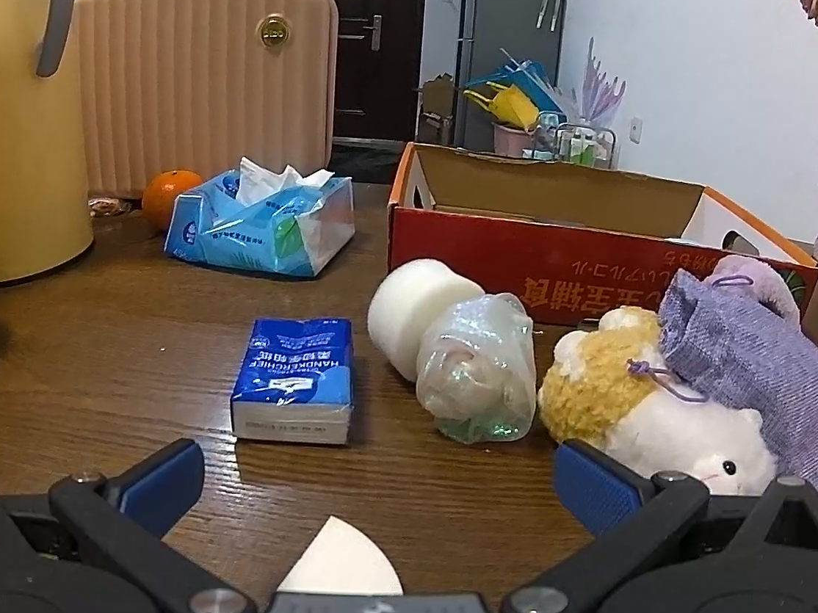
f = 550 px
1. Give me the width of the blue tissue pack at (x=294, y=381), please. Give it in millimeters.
Probably around 52 mm.
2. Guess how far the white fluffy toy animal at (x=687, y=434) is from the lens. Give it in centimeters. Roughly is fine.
Looks like 19 cm.
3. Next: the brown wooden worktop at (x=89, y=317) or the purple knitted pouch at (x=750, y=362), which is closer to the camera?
Closer: the purple knitted pouch
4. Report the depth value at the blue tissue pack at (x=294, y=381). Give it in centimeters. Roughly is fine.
About 24 cm from the camera.
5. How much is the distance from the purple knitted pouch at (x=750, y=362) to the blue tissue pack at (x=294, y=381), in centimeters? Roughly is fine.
About 21 cm apart.
